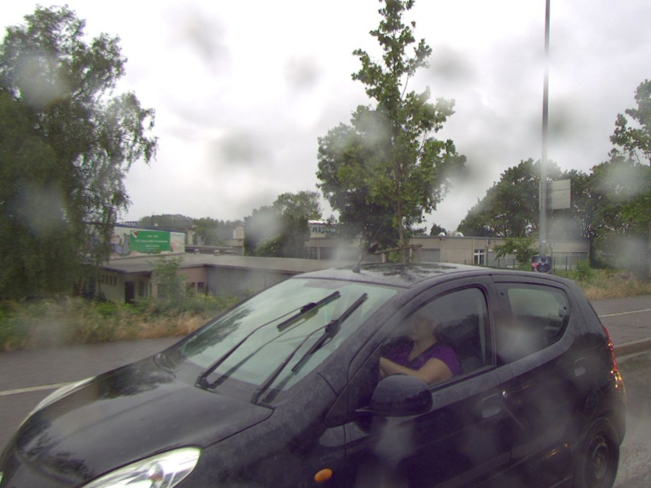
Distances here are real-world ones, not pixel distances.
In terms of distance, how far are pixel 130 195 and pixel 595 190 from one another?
66091 mm

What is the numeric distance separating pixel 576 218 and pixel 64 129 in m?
67.8

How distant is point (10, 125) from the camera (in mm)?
31273

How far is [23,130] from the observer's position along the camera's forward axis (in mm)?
27785

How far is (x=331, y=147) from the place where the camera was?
12199 mm

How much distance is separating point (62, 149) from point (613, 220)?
210ft

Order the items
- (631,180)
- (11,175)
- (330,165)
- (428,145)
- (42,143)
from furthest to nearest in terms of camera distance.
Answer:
(330,165), (11,175), (42,143), (631,180), (428,145)

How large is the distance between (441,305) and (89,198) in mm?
34202

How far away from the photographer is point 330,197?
43.6 m

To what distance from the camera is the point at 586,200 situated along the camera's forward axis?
74.4m

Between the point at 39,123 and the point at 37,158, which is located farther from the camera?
the point at 39,123

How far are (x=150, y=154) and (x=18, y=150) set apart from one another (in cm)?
781

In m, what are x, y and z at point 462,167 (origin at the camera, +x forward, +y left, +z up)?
(11.82, -3.13, 1.67)

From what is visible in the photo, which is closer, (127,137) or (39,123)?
(39,123)

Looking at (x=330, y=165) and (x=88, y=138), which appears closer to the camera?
(x=88, y=138)

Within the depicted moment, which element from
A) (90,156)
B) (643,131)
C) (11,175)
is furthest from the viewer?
(90,156)

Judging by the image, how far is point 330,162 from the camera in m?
43.9

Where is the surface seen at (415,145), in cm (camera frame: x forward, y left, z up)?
(1309, -228, 236)

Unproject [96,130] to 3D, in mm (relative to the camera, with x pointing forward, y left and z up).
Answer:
(31789, 12942, 6224)

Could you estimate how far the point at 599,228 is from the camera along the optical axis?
68178 mm

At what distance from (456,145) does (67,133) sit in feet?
76.7

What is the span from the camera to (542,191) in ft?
47.3

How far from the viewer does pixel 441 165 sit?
1156cm
